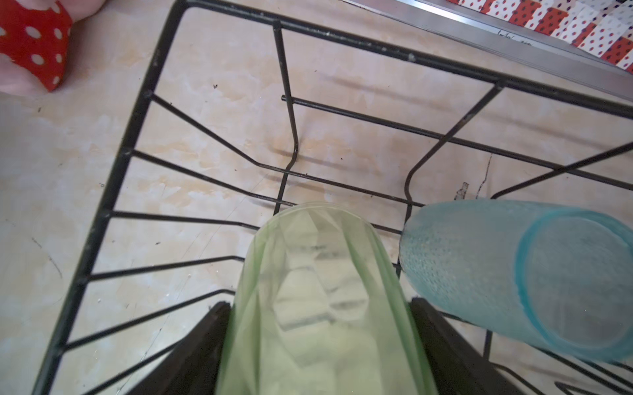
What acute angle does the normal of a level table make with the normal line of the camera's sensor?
6°
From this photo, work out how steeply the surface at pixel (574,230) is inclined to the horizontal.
4°
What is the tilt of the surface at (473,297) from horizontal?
82°
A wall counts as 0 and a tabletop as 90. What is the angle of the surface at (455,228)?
4°
